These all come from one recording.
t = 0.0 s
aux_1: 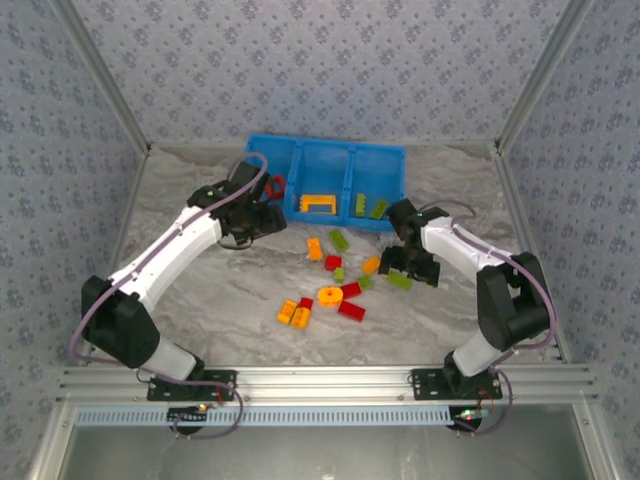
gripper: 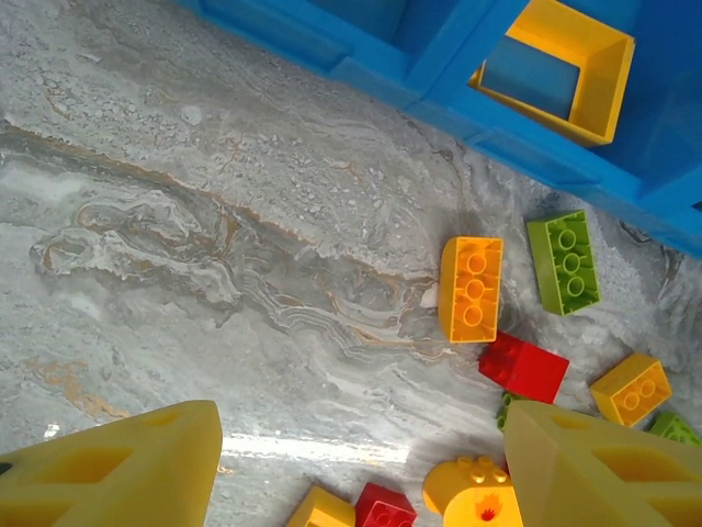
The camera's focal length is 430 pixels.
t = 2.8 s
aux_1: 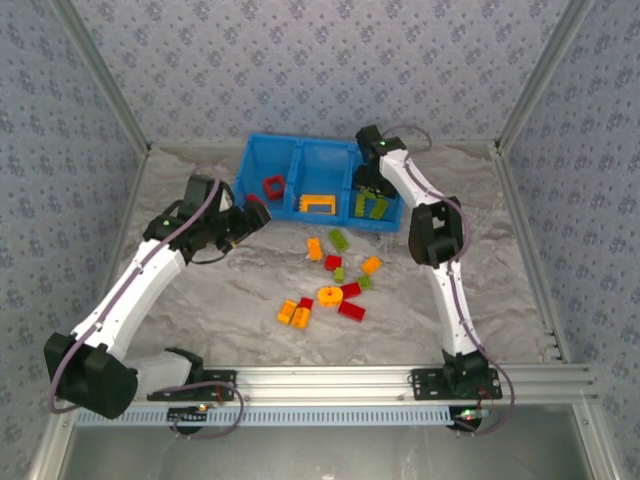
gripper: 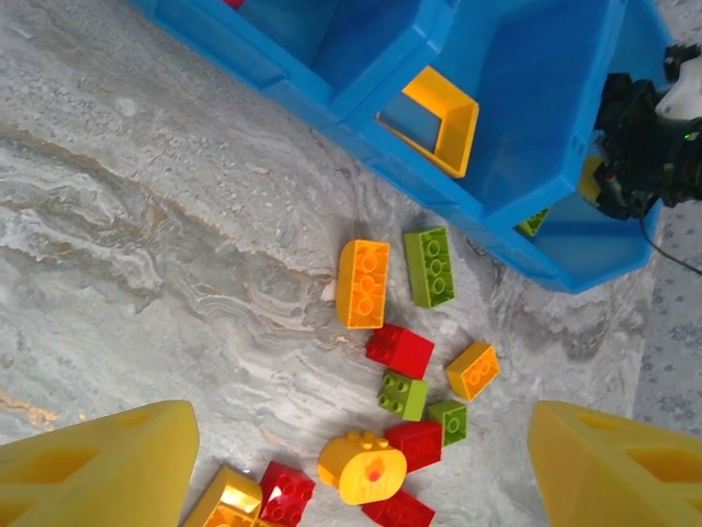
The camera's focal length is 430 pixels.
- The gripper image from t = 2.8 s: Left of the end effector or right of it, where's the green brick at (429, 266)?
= right
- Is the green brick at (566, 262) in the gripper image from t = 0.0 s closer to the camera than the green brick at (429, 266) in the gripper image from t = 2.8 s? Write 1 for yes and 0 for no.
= 1
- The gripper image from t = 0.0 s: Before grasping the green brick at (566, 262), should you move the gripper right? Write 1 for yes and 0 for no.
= 1
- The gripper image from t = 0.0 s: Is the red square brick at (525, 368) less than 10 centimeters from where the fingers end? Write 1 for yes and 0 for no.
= 0
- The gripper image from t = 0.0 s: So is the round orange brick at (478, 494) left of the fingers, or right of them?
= right
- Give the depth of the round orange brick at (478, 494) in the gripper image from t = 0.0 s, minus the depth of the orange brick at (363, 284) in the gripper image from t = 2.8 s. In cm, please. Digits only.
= -5.9
